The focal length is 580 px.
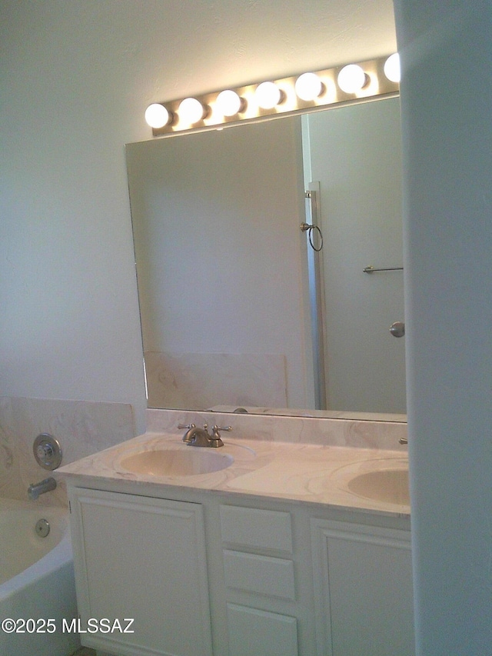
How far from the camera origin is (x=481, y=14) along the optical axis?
0.67 ft

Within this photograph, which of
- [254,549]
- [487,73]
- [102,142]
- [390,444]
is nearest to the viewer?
[487,73]

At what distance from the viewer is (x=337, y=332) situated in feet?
6.40

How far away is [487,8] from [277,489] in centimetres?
149

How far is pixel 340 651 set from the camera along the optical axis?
151 centimetres

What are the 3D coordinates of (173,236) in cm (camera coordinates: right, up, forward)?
(-28, 35, 223)

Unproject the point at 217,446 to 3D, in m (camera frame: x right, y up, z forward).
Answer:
(-0.10, -0.42, 2.06)

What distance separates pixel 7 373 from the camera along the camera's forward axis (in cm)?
277

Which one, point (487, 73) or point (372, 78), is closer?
point (487, 73)

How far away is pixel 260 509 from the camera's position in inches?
62.0

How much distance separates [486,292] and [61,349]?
8.35 feet

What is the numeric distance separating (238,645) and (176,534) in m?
0.35

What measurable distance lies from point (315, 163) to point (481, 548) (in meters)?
1.80

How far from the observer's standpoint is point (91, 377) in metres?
2.52

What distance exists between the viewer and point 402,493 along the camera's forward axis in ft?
5.49

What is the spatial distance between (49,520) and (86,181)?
149 centimetres

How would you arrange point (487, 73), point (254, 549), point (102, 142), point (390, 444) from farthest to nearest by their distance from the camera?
1. point (102, 142)
2. point (390, 444)
3. point (254, 549)
4. point (487, 73)

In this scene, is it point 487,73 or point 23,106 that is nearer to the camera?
point 487,73

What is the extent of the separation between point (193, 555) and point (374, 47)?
1661 millimetres

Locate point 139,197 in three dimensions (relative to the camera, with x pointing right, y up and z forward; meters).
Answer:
(-0.42, 0.52, 2.28)

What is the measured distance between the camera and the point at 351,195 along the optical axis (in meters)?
1.87

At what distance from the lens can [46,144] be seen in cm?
248

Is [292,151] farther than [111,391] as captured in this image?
No
